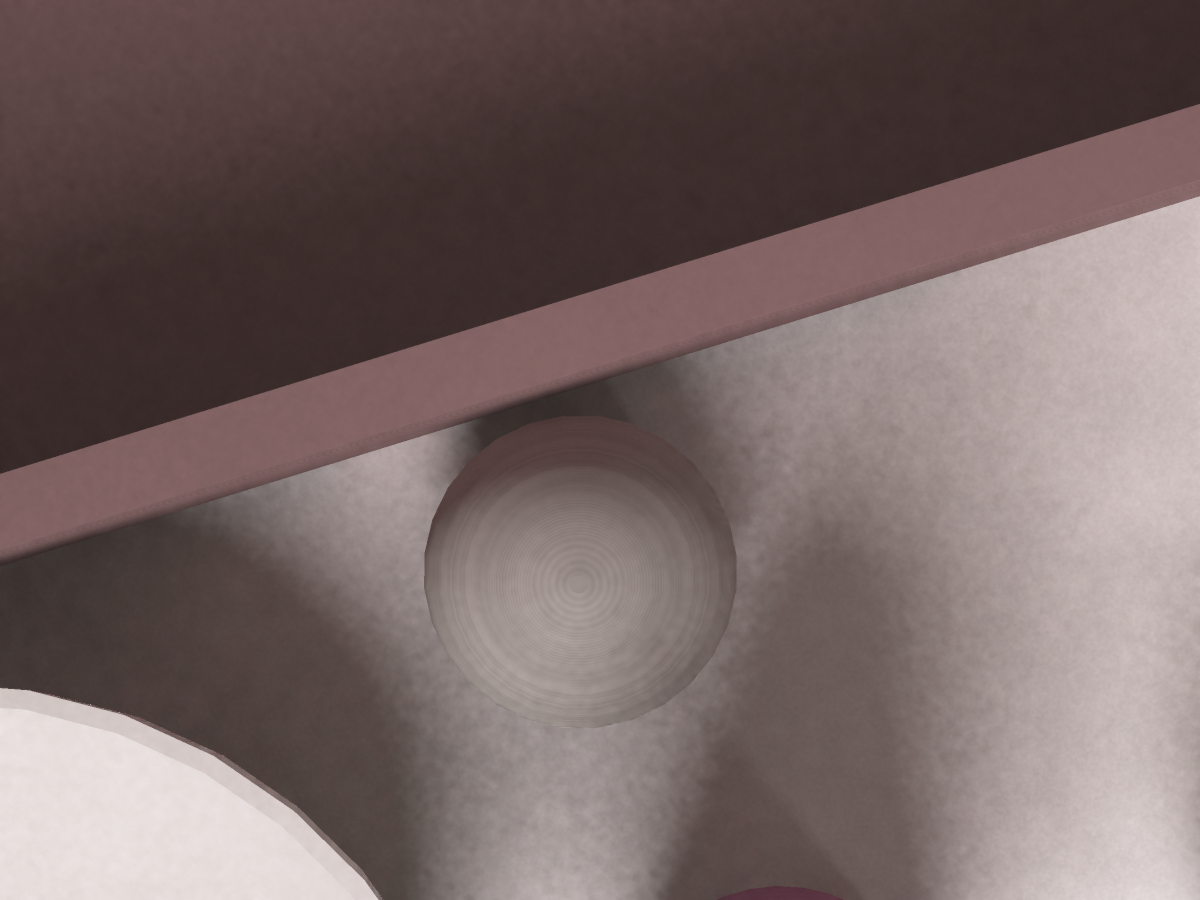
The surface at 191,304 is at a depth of thirty-one centimetres.
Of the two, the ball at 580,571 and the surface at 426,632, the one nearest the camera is the ball at 580,571.
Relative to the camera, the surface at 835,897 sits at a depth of thirty-one centimetres.
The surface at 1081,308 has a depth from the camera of thirty-one centimetres.
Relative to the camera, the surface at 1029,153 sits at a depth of thirty-one centimetres.
